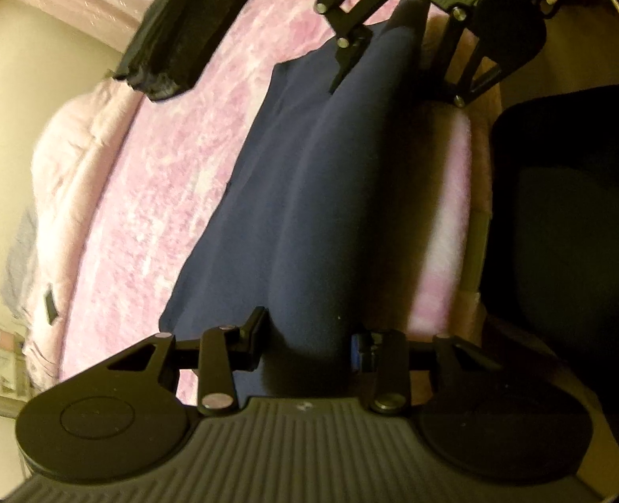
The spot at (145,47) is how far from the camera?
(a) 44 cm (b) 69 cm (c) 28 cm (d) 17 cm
(a)
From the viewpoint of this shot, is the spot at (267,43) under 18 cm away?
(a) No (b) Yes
(a)
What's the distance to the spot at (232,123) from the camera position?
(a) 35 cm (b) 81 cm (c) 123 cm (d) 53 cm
(a)
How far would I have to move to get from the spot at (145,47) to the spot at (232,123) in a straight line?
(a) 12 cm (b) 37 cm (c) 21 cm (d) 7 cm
(b)
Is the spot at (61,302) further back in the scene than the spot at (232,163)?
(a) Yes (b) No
(a)
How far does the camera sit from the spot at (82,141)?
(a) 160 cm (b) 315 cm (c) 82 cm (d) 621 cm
(c)
